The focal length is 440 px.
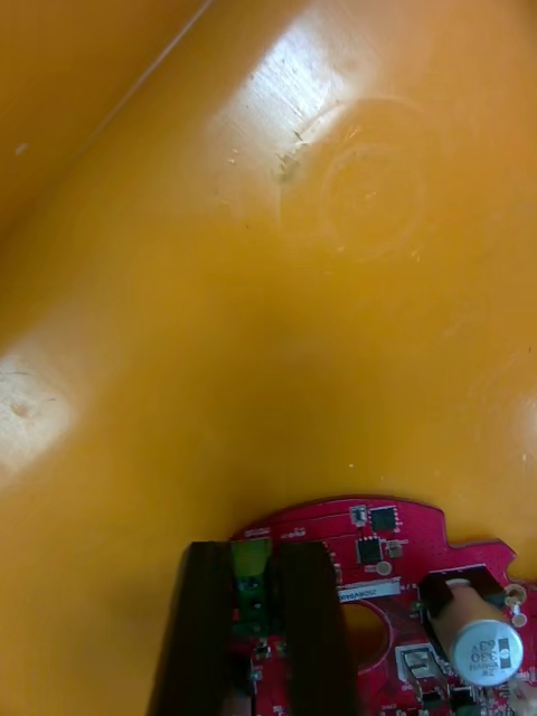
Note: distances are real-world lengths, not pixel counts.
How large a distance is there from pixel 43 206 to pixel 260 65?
0.170 ft

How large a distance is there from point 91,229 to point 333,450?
0.242 feet

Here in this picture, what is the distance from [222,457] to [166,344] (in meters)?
0.03

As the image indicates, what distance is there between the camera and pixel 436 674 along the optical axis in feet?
0.37

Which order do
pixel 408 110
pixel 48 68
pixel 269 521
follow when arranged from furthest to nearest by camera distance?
pixel 269 521 > pixel 408 110 > pixel 48 68

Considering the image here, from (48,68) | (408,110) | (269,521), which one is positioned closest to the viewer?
(48,68)

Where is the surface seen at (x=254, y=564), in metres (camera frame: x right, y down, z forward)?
(-0.001, 0.050, 0.100)

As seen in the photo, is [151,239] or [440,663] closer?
[151,239]

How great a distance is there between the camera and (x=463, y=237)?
92mm

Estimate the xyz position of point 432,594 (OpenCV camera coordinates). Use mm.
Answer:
(43, 62, 108)

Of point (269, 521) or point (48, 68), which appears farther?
point (269, 521)

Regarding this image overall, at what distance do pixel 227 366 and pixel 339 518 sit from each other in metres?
0.05

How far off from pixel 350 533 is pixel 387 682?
4.4 centimetres

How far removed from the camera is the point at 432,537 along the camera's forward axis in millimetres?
109

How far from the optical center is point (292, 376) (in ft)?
0.33

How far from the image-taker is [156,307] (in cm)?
9.6

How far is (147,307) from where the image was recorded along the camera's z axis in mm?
96

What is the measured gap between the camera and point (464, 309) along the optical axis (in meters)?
0.10

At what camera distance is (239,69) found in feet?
0.28

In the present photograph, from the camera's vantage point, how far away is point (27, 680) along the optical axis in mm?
124

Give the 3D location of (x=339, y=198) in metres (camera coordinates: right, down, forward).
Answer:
(0.017, -0.031, 0.090)

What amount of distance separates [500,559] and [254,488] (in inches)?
2.60

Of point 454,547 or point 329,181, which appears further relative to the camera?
point 454,547
